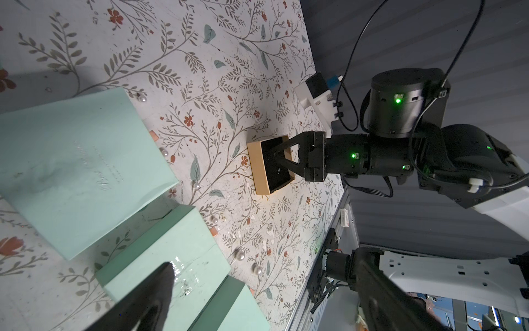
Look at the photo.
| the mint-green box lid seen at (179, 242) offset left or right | Left 84 millimetres. |
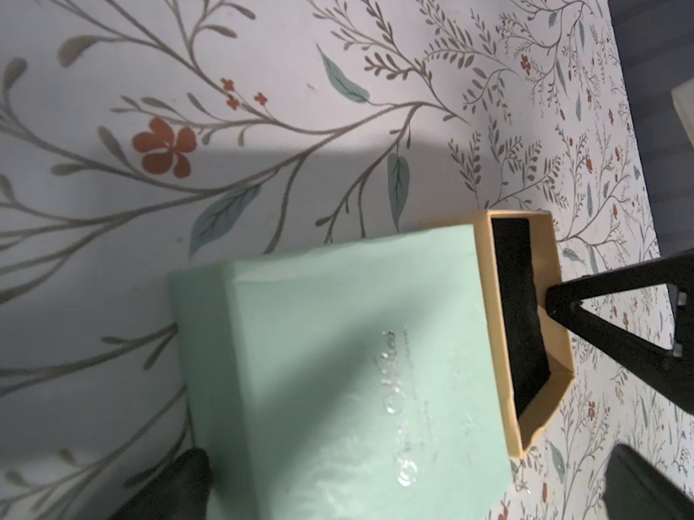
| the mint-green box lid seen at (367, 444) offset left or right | Left 9 millimetres. |
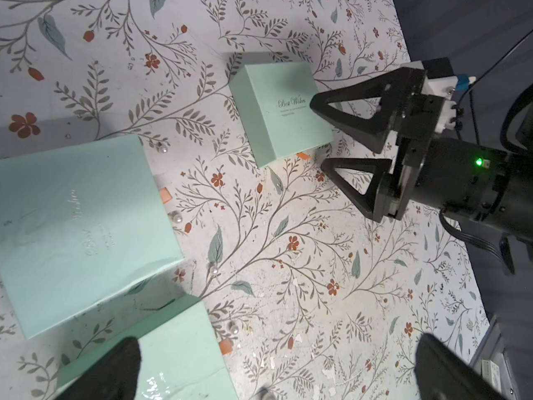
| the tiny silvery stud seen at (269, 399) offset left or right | Left 5 millimetres. |
